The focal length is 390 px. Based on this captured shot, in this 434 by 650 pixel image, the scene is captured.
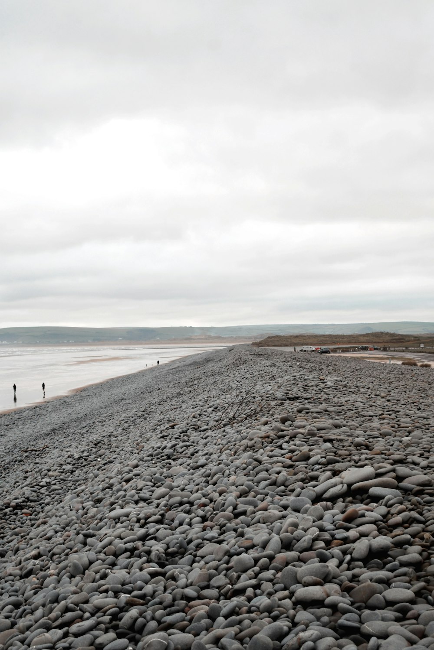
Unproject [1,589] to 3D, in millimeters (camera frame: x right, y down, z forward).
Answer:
(-2746, 3370, 5023)

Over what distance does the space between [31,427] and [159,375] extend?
13280 millimetres

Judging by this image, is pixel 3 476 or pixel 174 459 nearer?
pixel 174 459

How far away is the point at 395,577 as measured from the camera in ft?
10.8

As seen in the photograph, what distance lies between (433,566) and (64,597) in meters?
3.57

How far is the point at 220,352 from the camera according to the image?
157ft

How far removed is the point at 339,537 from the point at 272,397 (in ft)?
19.4

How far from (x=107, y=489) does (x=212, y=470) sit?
2219 millimetres

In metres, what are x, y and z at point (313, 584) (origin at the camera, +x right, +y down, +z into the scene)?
(0.83, 2.21, 3.36)

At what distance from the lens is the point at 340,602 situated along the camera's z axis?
3107 mm

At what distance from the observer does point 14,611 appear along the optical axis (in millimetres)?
4250

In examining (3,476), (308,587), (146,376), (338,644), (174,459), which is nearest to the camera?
(338,644)

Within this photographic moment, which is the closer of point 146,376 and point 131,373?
point 146,376

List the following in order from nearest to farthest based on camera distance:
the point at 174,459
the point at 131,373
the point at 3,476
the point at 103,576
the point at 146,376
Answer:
the point at 103,576 → the point at 174,459 → the point at 3,476 → the point at 146,376 → the point at 131,373

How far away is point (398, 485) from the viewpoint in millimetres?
4664

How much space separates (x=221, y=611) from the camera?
3367mm

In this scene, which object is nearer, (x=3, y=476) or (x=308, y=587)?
(x=308, y=587)

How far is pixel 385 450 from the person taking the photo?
5691 millimetres

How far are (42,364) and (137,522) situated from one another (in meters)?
65.0

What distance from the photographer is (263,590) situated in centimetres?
350

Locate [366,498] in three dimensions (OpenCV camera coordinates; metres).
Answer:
(1.73, 2.02, 4.57)

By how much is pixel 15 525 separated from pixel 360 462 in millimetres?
6611

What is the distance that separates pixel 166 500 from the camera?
5.71 m
